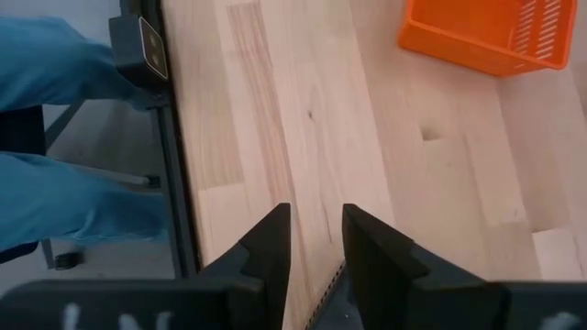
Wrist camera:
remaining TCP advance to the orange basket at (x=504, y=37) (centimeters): 26.0
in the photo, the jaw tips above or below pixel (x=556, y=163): below
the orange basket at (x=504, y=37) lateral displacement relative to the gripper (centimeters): right 22.4
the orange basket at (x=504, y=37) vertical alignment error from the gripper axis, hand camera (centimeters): up 7.4
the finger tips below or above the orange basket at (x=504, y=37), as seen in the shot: below
